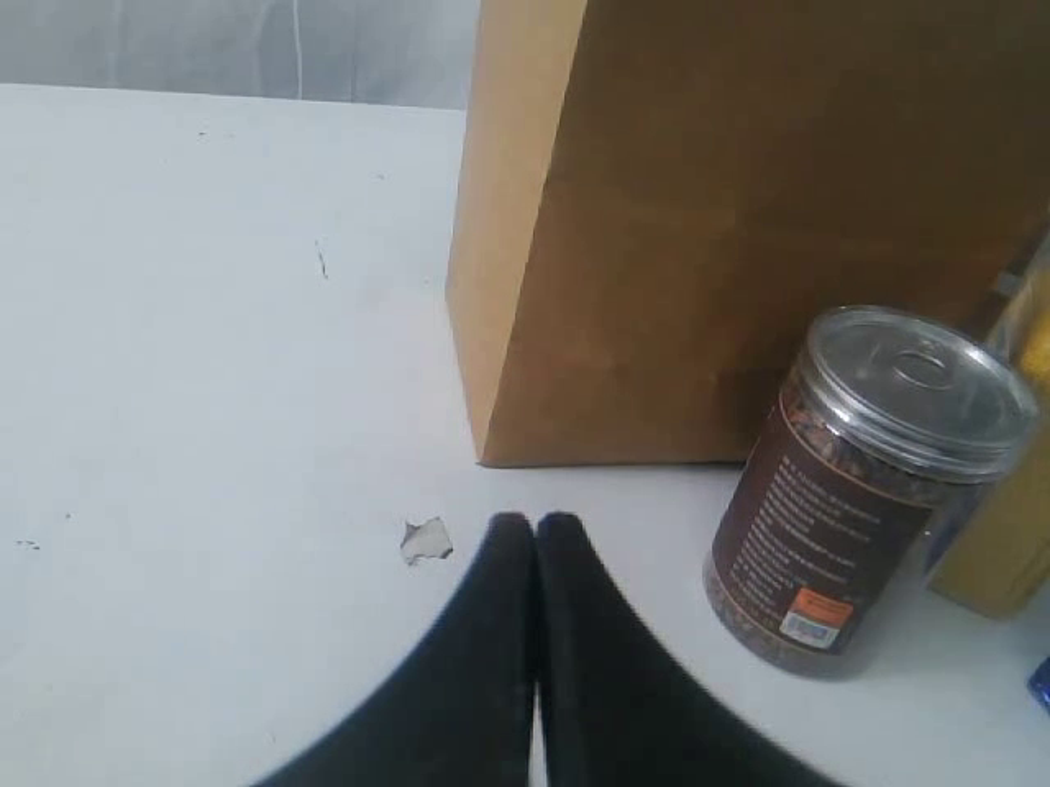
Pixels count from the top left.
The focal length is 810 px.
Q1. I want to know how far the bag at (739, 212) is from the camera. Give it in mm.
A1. about 291 mm

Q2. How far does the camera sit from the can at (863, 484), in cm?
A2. about 25.4 cm

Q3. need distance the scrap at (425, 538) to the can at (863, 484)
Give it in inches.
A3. about 6.5 in

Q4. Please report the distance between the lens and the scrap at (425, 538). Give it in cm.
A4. about 32.6 cm

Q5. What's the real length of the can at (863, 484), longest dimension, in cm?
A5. about 13.8 cm

